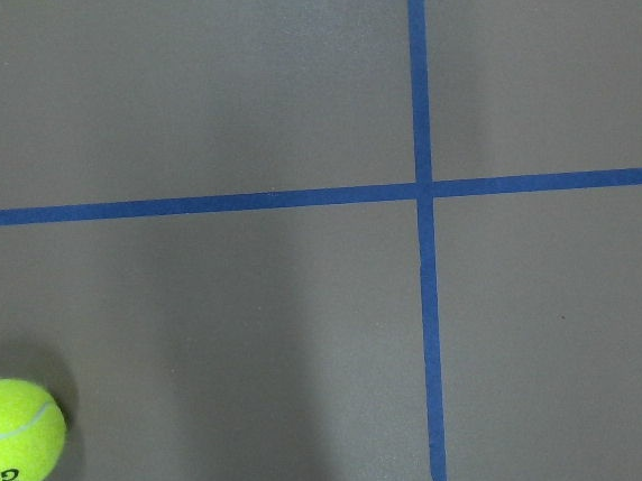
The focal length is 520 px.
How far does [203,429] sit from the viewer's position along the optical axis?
13.30 inches

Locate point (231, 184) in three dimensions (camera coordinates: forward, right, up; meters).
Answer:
(0.329, -0.056, 0.035)

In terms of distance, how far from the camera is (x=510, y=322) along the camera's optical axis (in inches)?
12.72

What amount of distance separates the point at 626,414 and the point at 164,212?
32.1 cm

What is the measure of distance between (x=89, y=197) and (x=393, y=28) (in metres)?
0.22

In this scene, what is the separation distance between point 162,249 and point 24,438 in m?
0.13

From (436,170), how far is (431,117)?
1.31 inches

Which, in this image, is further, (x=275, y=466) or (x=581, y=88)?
(x=275, y=466)

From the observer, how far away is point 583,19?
1.021 feet

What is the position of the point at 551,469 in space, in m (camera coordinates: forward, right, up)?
(0.326, 0.148, -0.147)

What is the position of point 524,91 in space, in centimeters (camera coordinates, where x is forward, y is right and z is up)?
(31.5, 12.5, 9.1)

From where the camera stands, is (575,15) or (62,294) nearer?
(575,15)

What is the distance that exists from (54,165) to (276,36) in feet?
0.54

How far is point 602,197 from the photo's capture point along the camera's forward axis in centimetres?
31.6

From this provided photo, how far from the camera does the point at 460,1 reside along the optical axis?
0.32 m

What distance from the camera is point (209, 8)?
325 millimetres

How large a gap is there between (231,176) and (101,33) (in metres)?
0.12

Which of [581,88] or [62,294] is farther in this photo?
[62,294]

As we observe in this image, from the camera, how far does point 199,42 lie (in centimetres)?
32.6

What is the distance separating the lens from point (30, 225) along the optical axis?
337 mm

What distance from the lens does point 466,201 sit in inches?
12.64
